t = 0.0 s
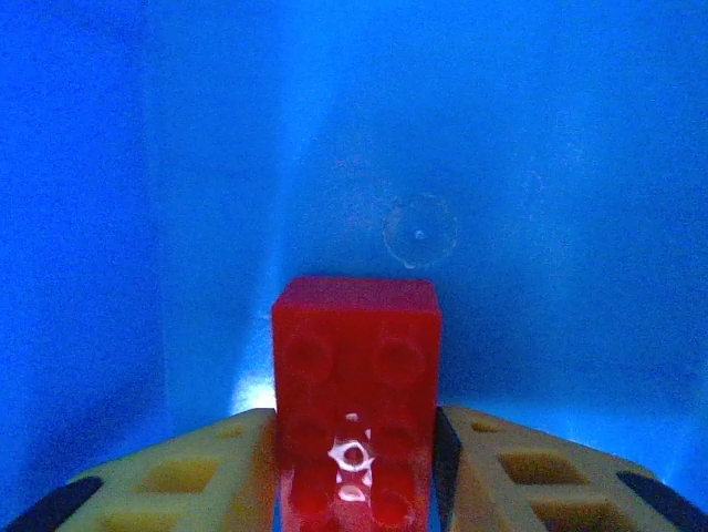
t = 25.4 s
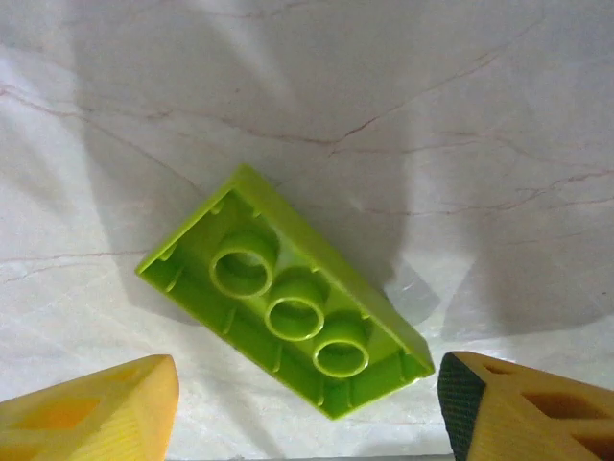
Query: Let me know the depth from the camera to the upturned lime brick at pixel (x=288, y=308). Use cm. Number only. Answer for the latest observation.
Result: 8.9
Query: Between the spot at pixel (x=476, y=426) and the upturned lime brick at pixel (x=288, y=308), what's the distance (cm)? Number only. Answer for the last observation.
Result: 4.6
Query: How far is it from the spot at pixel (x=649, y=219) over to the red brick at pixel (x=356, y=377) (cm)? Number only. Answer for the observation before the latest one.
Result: 6.4
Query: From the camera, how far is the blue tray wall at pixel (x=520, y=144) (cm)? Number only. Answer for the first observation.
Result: 8.4
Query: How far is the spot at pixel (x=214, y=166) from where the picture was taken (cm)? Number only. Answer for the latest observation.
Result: 8.0
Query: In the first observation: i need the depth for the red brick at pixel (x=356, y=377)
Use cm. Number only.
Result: 8.1
